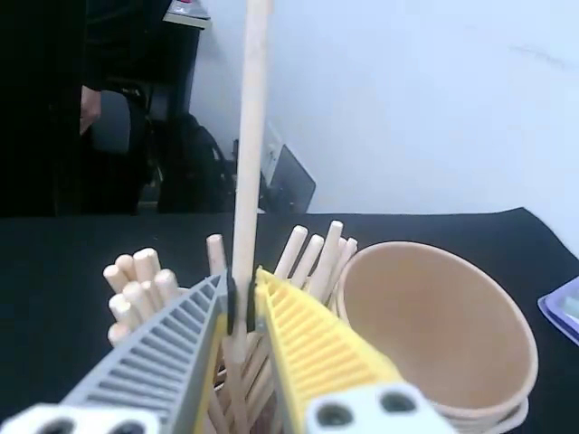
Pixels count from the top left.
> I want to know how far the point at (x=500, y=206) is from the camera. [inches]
Estimated at 28.6 in.
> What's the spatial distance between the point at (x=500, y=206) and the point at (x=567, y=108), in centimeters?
Best guess: 18.5 cm.
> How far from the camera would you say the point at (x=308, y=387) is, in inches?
That's 3.3 in.
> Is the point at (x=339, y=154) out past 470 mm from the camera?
Yes
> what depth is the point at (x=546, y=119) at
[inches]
Somewhere near 25.9 in.
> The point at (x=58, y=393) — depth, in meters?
0.280 m from the camera.
